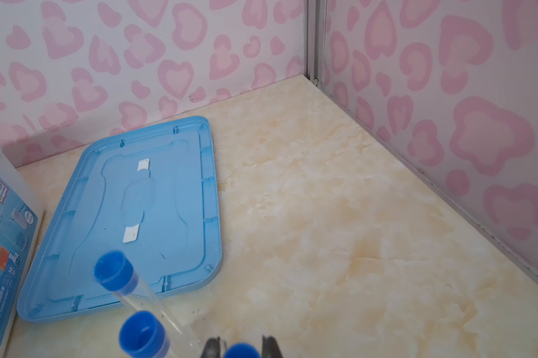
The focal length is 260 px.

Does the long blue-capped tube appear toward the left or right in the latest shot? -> left
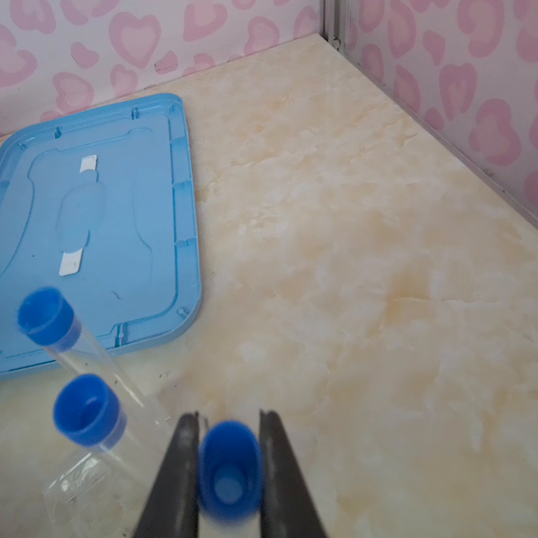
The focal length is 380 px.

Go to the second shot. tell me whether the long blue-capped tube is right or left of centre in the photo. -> left
